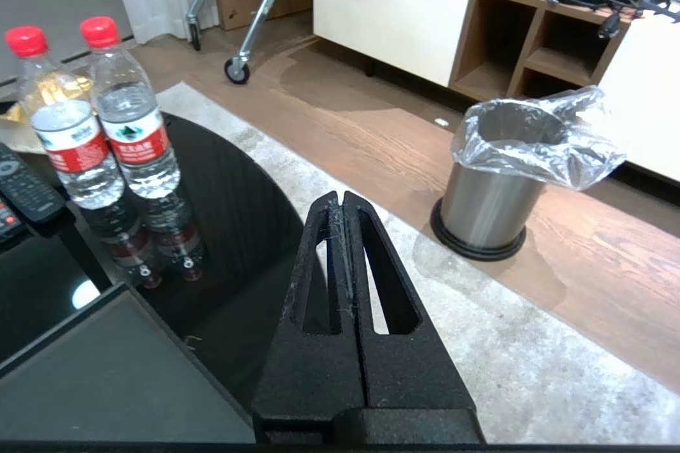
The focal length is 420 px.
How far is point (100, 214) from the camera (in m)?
0.526
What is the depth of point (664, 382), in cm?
80.5
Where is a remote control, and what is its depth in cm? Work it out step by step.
Location: (32, 195)
Edges: (4, 196), (29, 169)
Apparent size = √((29 - 4)² + (196 - 169)²) = 37 px
Real size ≈ 4.8 cm
Distance from the camera = focal length × real size / apparent size = 420 × 4.8 / 37 = 54.5 cm
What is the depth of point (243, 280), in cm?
44.8
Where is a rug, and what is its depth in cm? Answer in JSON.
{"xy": [559, 393], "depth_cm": 79.1}
